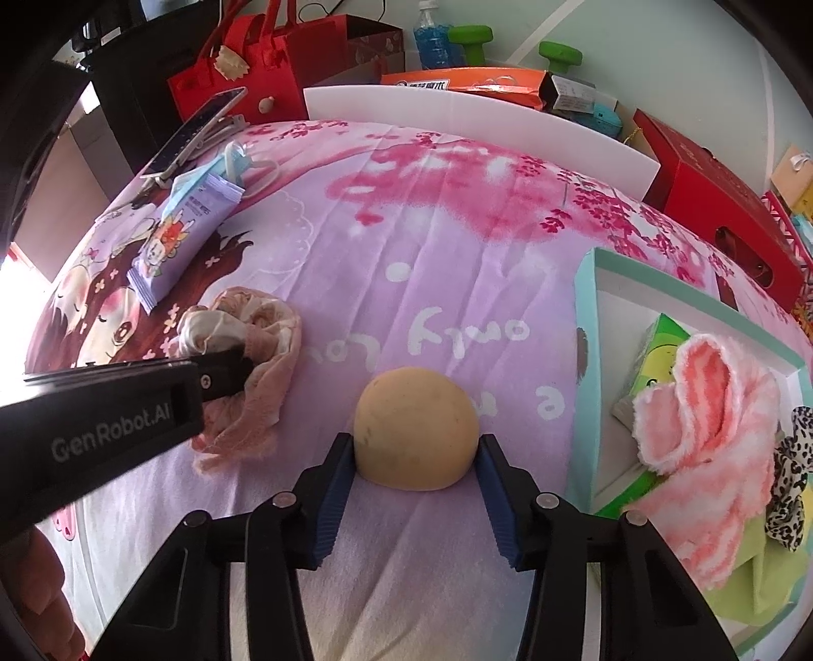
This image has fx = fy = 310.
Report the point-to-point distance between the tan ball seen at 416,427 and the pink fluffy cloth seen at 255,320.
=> 3.5 inches
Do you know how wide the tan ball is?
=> 1.8 inches
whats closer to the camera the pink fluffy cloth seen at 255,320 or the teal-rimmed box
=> the pink fluffy cloth
